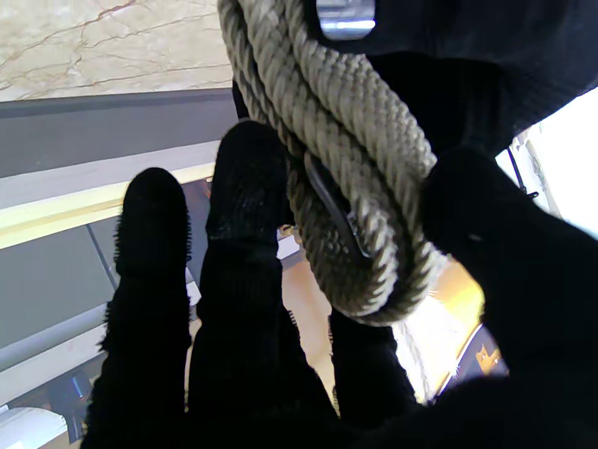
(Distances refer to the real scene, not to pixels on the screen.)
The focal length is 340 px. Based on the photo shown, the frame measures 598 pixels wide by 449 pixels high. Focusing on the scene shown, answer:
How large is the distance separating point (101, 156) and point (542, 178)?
9.128ft

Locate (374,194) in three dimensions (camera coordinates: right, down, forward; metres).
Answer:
(0.020, -0.008, 0.093)

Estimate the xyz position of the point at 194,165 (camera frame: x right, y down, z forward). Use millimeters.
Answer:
(-144, -81, 463)

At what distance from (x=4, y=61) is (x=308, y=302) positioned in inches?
17.42

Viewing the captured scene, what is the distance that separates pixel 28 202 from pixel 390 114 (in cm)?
38.7

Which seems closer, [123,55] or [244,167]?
[244,167]

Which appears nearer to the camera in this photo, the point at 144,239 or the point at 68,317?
the point at 144,239

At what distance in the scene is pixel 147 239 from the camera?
0.087 m

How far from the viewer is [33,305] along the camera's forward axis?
1.019ft

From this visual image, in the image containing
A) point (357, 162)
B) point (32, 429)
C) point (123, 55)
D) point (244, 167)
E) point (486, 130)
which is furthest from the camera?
point (123, 55)

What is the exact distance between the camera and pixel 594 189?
3.335 meters

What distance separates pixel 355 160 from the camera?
94 millimetres

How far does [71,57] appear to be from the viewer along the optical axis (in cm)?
32.0

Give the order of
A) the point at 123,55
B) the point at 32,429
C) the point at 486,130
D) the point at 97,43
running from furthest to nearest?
the point at 123,55 → the point at 97,43 → the point at 32,429 → the point at 486,130

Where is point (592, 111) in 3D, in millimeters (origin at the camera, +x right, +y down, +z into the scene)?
(2408, -926, 2868)

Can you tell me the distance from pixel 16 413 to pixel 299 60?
0.371 meters

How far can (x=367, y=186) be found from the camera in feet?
0.305

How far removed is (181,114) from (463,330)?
72.7cm

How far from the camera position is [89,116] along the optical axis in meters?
0.398

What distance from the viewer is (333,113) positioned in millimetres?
94

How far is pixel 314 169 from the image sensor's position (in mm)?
100

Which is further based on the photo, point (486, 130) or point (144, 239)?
point (486, 130)

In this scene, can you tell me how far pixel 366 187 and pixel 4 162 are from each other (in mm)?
404
